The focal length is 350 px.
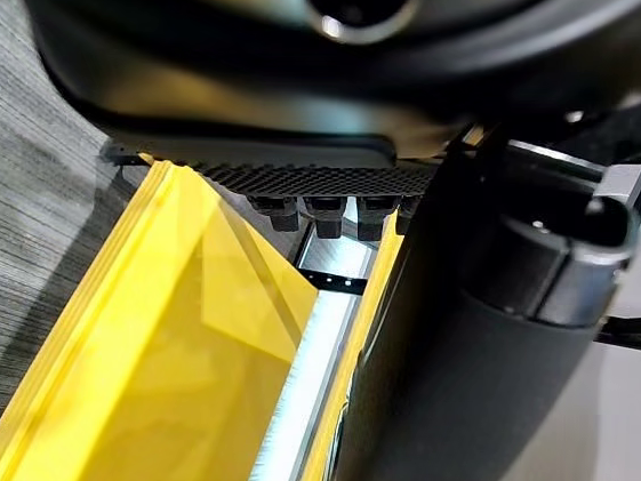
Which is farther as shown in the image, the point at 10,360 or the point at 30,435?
the point at 10,360

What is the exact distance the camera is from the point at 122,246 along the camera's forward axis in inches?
17.88

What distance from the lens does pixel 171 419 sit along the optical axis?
0.506m

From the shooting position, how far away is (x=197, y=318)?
534 millimetres

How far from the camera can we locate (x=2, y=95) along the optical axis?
1.621ft

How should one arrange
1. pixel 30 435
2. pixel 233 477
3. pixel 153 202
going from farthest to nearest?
1. pixel 233 477
2. pixel 153 202
3. pixel 30 435

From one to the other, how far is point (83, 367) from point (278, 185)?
1.419 feet

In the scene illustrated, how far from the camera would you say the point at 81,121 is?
1.863 feet

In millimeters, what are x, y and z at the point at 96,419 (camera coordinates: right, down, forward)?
(-267, 216, 428)

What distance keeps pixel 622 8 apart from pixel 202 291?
21.73 inches

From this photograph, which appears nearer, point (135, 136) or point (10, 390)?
point (135, 136)

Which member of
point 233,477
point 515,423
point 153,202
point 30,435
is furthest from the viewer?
point 233,477

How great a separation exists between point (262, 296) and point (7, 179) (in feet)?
1.264

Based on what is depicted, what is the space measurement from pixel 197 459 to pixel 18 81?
23.39 inches

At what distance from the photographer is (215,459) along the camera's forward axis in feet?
1.906

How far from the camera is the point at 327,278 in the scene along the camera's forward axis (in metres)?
0.856

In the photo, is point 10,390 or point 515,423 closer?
point 515,423

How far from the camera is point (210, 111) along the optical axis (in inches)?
2.54

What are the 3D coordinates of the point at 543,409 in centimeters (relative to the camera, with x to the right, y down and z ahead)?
(4.0, 3.0, 5.7)

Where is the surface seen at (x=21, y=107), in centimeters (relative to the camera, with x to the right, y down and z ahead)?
(-39.8, -17.6, 51.0)

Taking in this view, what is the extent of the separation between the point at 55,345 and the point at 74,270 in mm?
199

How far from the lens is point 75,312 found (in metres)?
0.422

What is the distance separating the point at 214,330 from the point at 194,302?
0.205ft
